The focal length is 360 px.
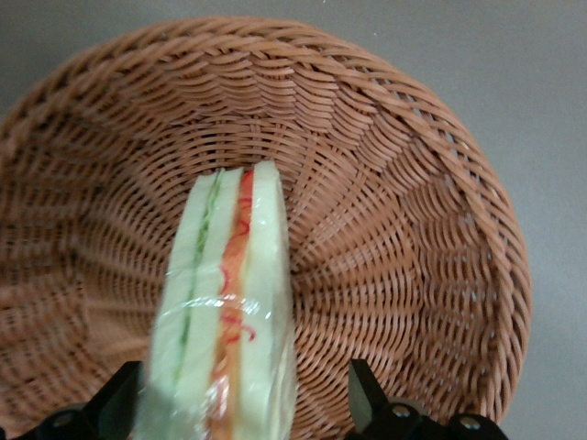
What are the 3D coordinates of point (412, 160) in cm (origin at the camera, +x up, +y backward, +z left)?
(3.1, -17.1, -5.6)

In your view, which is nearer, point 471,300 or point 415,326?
point 471,300

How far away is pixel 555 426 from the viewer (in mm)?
244

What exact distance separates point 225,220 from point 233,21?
0.085 meters

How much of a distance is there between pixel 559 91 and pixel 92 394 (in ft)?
1.110

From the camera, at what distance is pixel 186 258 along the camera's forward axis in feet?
0.510

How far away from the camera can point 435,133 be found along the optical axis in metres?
0.153

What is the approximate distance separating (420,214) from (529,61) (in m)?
0.107

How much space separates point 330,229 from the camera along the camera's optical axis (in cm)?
20.5

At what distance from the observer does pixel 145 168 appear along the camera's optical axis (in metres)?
0.206

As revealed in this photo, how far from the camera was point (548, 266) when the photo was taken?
0.222 meters

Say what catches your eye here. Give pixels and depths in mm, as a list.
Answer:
- sandwich [229,312]: 138 mm

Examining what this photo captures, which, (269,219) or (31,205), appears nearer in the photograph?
(269,219)

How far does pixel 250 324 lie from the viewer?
137mm

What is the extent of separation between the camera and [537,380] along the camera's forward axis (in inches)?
9.39

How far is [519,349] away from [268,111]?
17.4 cm

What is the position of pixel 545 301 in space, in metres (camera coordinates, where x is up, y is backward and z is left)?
(-0.049, -0.227, -0.160)

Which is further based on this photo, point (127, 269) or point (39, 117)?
point (127, 269)
